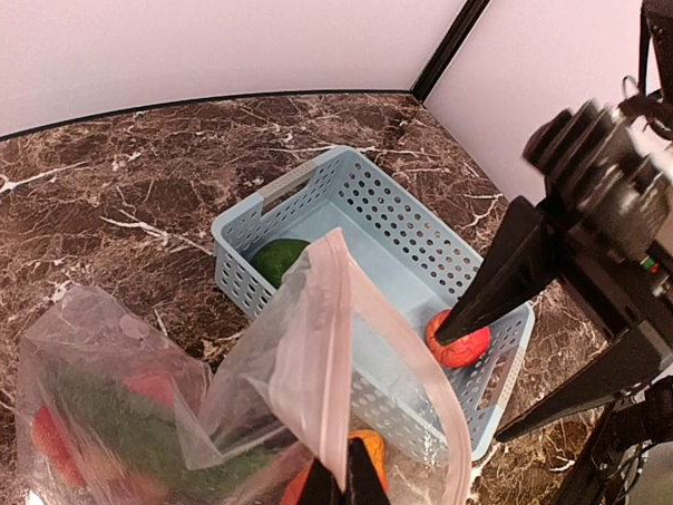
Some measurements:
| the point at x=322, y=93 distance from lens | 25 in |
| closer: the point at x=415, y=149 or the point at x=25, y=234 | the point at x=25, y=234 |
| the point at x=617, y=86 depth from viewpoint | 20 in |
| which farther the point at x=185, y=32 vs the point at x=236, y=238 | the point at x=185, y=32 |
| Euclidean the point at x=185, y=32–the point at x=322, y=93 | 11 in |
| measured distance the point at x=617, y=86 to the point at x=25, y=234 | 35 in |
